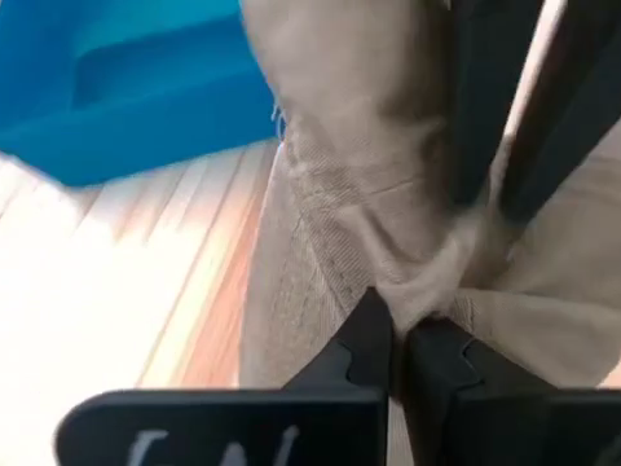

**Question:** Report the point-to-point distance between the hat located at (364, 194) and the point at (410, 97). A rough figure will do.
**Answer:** roughly 25 mm

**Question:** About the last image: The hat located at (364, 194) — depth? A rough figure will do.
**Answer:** roughly 101 mm

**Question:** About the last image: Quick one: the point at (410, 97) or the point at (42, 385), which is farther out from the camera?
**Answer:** the point at (42, 385)

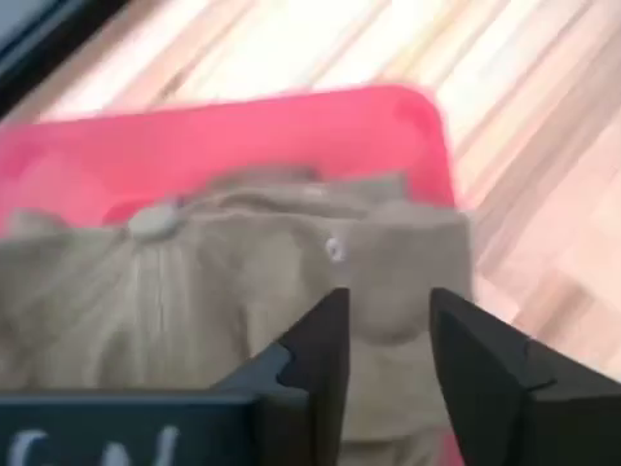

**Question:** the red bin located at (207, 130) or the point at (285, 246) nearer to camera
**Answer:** the point at (285, 246)

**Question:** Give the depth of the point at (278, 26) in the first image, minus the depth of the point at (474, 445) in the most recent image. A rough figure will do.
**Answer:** 31 mm

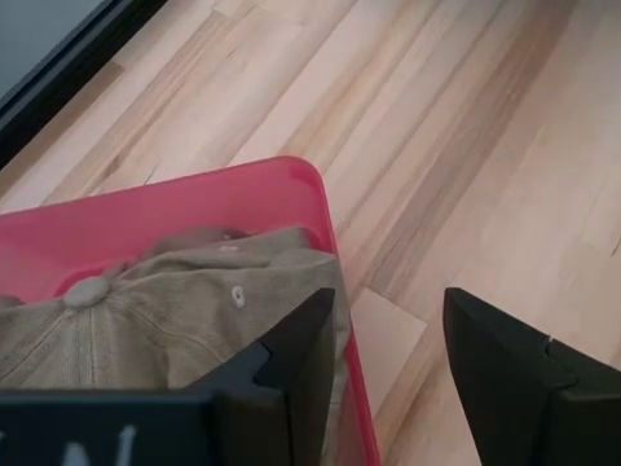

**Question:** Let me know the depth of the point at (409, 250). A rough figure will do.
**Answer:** roughly 247 mm

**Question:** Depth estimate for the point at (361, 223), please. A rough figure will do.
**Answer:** roughly 258 mm

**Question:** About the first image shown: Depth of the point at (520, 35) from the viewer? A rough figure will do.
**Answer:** roughly 67 mm

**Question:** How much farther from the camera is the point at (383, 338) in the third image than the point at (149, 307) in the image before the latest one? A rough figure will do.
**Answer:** 69 mm

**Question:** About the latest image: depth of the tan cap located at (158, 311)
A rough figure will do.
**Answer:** roughly 177 mm

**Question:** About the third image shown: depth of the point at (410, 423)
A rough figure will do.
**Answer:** roughly 216 mm

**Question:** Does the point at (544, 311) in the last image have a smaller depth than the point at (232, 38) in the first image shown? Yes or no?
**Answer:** yes

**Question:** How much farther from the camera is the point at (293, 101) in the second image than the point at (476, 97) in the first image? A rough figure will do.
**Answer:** 170 mm

